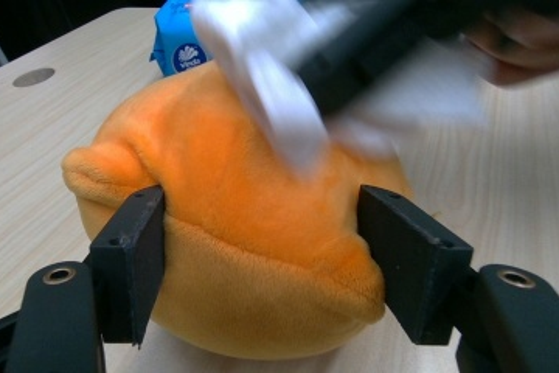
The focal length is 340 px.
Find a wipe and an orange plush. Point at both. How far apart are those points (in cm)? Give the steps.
Wipe: pixel (258, 34), depth ≈ 7.7 cm
Orange plush: pixel (272, 289), depth ≈ 8.0 cm
Difference in the image plane ≈ 6.0 cm
Depth difference = 8.0 − 7.7 = 0.3 cm
Total distance = √(difference in the image plane² + depth difference²) = √(6.0² + 0.3²) = 6.0 cm
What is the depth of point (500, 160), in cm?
21.2
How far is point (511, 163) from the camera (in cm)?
20.9
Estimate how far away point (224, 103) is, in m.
0.087
